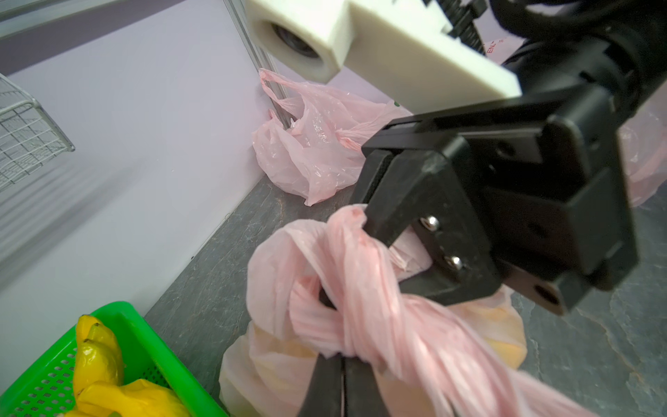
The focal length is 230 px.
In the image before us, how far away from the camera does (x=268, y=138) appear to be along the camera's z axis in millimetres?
479

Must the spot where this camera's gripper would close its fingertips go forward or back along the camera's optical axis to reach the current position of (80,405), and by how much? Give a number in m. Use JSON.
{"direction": "forward", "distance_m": 0.092}

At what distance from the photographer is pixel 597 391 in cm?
19.6

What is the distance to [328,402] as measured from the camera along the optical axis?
0.06m

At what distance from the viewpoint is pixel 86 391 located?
18.5 cm

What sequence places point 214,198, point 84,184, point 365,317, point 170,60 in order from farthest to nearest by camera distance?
1. point 214,198
2. point 170,60
3. point 84,184
4. point 365,317

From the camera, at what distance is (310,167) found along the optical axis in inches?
15.53

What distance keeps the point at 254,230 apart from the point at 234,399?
310mm

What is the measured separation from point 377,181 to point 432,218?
0.03 metres

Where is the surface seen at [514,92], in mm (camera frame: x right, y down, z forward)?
(52, -31, 68)

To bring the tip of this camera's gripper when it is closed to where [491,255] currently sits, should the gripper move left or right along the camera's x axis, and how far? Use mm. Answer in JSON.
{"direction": "right", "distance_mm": 59}

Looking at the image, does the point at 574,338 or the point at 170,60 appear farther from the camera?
the point at 170,60

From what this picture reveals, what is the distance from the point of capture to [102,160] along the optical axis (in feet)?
1.26

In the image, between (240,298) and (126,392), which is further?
(240,298)

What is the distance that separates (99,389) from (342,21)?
29.3 centimetres

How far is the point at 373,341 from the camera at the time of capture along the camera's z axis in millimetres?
67

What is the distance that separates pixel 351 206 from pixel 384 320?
39mm

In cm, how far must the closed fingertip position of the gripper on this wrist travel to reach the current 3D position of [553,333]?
26.0

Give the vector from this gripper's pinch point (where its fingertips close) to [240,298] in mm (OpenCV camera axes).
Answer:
(-153, 89, 280)

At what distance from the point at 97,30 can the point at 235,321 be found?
1.561ft

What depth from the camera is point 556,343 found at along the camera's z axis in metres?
0.22

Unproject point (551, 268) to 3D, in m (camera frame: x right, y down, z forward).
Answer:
(0.067, 0.018, 0.073)

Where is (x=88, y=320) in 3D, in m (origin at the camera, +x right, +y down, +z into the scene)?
(-0.287, 0.124, 0.270)

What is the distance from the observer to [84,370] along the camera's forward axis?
0.23 m

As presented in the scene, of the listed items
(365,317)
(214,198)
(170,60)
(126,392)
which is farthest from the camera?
(214,198)

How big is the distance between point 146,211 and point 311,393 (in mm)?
514

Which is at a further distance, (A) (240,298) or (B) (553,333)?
(A) (240,298)
